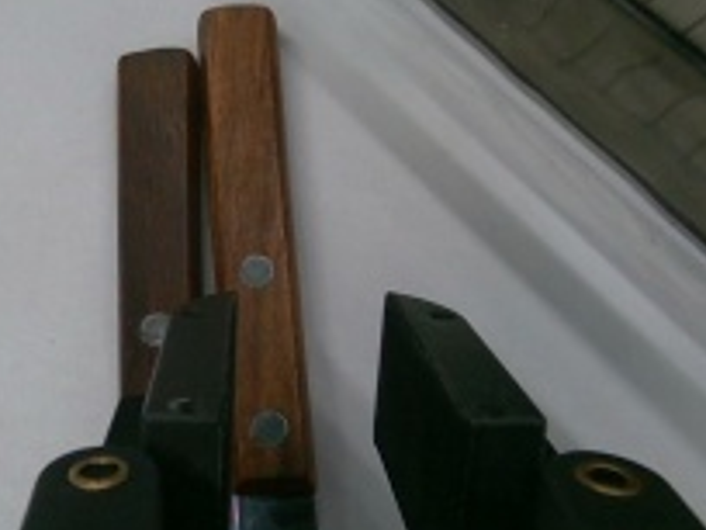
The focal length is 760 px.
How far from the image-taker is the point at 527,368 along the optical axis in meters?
0.135

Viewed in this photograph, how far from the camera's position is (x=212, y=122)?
145 millimetres

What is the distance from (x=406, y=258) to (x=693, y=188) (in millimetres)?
51

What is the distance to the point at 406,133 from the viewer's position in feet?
0.505

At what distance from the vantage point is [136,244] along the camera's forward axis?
0.132 meters

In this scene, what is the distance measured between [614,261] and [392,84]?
2.16 inches

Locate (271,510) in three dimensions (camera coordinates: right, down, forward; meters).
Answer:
(-0.010, 0.031, 0.095)

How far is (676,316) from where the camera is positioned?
0.467 feet

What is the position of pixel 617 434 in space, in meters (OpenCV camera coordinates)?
(0.043, 0.028, 0.132)

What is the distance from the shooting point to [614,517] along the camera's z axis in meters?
0.065

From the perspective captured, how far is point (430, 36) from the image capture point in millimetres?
164

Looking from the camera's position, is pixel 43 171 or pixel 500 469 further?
pixel 43 171

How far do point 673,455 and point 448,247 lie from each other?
0.166 ft

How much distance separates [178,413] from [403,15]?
0.121 metres

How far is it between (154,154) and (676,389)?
101 millimetres

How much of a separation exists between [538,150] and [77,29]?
0.326 feet

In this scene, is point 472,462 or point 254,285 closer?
point 472,462

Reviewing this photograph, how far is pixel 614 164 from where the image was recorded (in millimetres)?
154

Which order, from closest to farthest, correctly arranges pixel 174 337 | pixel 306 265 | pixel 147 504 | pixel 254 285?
pixel 147 504, pixel 174 337, pixel 254 285, pixel 306 265

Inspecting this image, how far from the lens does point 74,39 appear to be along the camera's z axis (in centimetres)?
15.7

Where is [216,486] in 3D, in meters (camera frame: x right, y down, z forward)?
(-0.013, 0.021, 0.069)

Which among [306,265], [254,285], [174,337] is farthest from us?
[306,265]

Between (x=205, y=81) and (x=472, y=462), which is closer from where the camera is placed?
(x=472, y=462)
